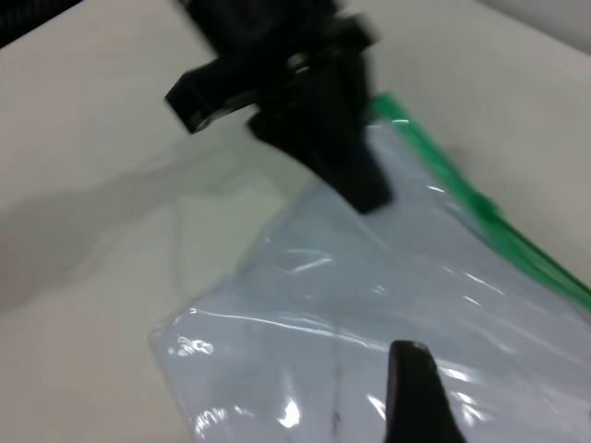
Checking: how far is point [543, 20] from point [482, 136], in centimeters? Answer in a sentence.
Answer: Measured in 3D, the distance from point [543, 20] to point [482, 136] is 14.7 centimeters.
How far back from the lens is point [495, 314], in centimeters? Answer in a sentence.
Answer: The z-distance from the camera to point [495, 314] is 32.5 centimeters.
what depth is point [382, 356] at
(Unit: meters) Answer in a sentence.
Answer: Looking through the camera, point [382, 356] is about 0.330 meters away.
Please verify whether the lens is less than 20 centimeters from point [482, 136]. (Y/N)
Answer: N
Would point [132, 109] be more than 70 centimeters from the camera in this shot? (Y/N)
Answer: N
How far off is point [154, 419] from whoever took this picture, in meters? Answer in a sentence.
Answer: Looking through the camera, point [154, 419] is about 0.350 meters away.
